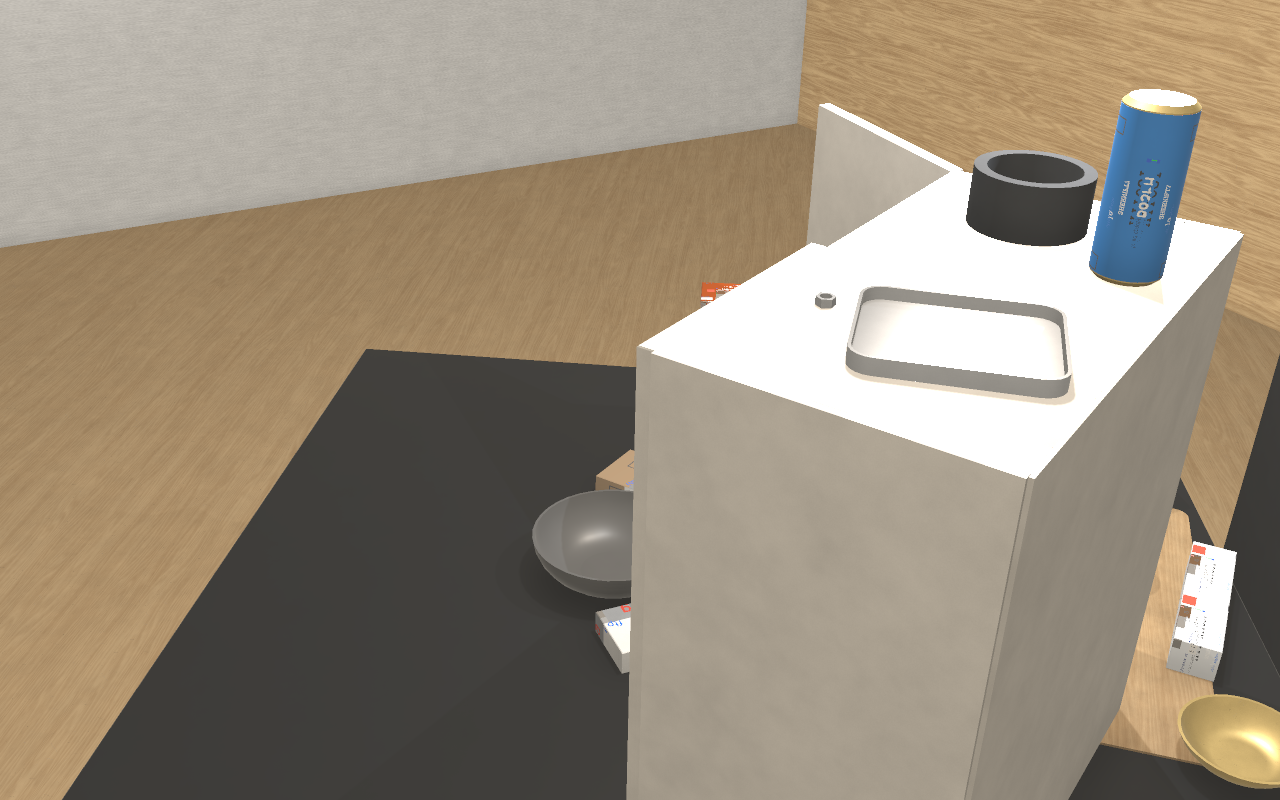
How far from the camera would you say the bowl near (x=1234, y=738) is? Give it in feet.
4.1

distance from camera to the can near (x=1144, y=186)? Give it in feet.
3.0

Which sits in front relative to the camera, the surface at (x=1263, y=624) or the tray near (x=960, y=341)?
tray near (x=960, y=341)

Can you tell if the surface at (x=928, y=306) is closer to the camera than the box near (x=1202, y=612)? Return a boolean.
True

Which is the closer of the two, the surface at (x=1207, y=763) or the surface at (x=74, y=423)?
surface at (x=1207, y=763)

